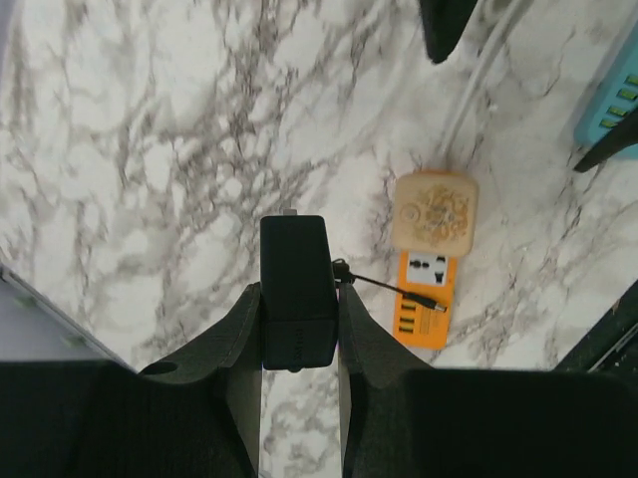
**Is the black plug adapter at (300,311) wider than 0.54 in across? True or false?**
True.

**When the beige cube adapter at (435,201) is moved to the teal power strip at (614,100), does it go right or left in the photo?**
Right.

**If the robot picked up the black plug adapter at (300,311), which way would it have to carry it in the image to reach the teal power strip at (614,100), down or up?**
Up.

